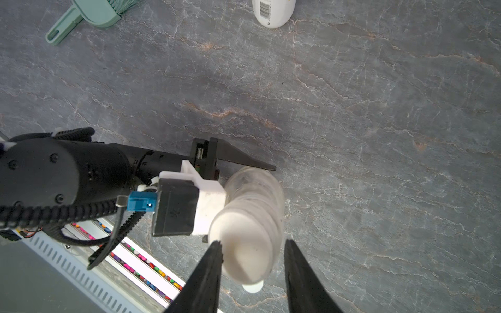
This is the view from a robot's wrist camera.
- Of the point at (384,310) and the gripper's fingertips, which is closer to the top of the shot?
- the gripper's fingertips
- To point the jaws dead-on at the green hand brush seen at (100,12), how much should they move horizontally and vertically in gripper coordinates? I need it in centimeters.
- 27.1cm to the left, 15.5cm up
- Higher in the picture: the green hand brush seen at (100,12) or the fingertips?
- the green hand brush seen at (100,12)
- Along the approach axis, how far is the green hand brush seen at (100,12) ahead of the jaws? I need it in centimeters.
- 31.3cm
